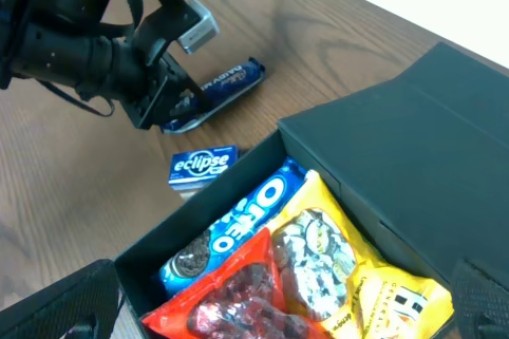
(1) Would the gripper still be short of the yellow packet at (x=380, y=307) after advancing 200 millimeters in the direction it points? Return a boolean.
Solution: False
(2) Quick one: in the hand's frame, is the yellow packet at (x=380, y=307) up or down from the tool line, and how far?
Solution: 12.1 centimeters down
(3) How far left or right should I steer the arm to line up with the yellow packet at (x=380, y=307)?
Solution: 6.9 centimeters right
